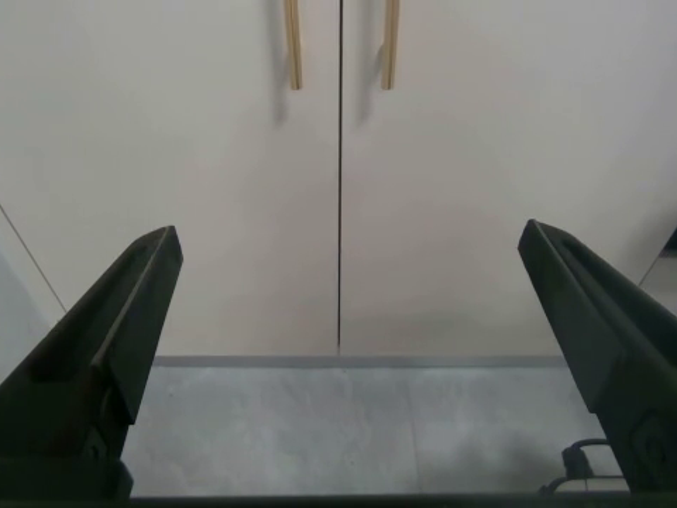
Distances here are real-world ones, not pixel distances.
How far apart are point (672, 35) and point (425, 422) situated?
0.572m

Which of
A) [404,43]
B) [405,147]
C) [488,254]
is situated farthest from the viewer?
[488,254]

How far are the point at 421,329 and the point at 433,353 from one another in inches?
2.54

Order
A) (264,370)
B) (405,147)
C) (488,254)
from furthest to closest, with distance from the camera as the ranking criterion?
(264,370) → (488,254) → (405,147)

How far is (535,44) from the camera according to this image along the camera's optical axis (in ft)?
1.253

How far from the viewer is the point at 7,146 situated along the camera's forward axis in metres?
0.424

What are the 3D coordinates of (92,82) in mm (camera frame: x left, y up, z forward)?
(212, 148, 385)

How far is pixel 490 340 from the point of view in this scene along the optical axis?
668 millimetres

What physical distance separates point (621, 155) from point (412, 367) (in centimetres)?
45.8

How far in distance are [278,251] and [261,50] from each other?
8.85 inches

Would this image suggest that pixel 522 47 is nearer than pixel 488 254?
Yes

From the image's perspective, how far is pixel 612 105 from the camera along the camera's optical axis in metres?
0.424

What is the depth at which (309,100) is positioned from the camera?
40.5 cm

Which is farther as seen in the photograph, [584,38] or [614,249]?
[614,249]

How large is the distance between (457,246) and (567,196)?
124 mm

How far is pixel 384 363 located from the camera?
776mm

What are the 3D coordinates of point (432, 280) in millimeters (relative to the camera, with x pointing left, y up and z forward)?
(-115, -32, 574)

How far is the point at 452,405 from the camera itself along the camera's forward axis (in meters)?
0.739

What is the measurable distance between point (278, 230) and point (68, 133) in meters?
0.224

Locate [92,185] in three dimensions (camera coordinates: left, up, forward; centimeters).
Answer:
(25.2, 7.0, 45.6)

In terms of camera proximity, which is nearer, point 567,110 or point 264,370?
point 567,110

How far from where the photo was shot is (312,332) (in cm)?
63.2

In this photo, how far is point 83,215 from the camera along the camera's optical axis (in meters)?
0.483
